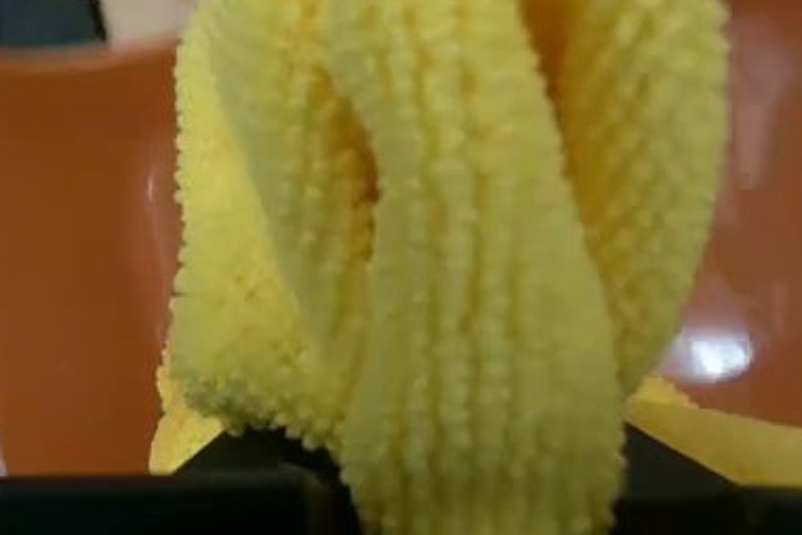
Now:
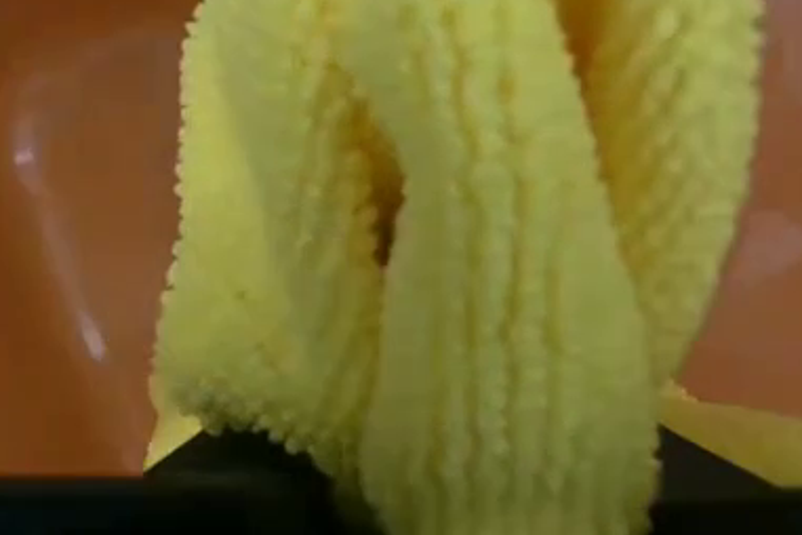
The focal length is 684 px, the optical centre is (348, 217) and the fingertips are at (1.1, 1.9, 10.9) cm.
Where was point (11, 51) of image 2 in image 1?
[142, 122]
